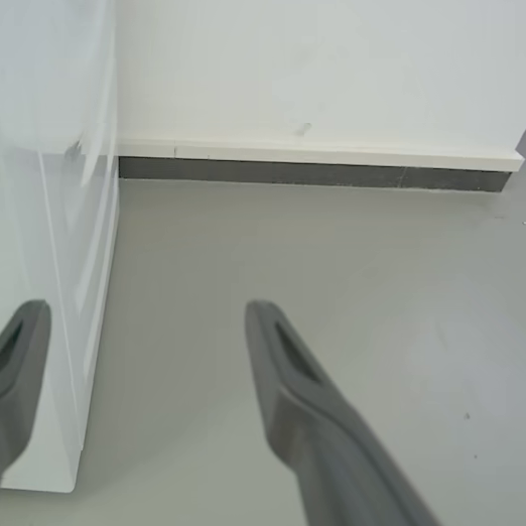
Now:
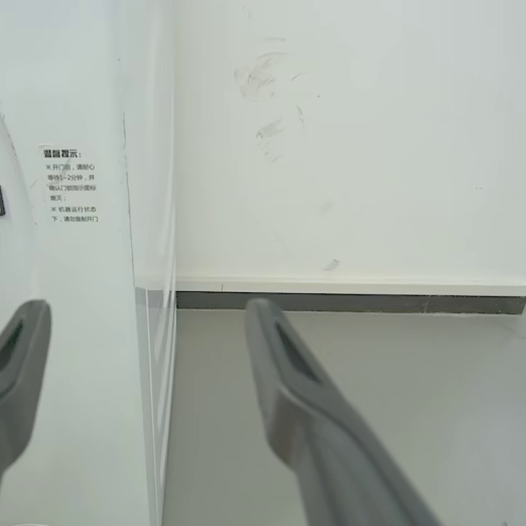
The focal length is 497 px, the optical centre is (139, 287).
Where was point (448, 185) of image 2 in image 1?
[449, 30]
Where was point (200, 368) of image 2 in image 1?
[143, 244]
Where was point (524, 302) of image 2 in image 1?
[506, 179]
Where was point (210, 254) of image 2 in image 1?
[160, 109]
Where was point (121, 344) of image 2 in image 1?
out of view
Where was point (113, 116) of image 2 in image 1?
out of view
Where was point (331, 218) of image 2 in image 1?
[306, 67]
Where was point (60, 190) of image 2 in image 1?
out of view
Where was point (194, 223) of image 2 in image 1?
[142, 67]
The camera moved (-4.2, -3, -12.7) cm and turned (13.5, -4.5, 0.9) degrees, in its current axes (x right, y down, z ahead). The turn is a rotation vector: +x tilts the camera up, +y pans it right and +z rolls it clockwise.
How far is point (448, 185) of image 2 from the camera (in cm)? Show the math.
Same point in image 1: (449, 30)
Lens distortion: too large to triangulate
Depth ≈ 85.5 cm
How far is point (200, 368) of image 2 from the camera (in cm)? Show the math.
Same point in image 1: (143, 244)
Lens distortion: small
Without the rotation = (143, 244) rotated by (-13.5, 4.5, -0.9) degrees = (183, 362)
Disparity in x = 183 − 200 = -17 px
Pixels from centre = 183 − 139 = 44 px
Depth = (focal length × move right − pixels from centre × move ahead) ÷ disparity = (497 × (-4.2) − 44 × (-12.7)) ÷ (-17) = (-2087.4 − (-558.8)) ÷ (-17) = -1528.6 ÷ (-17) = 89.9 cm
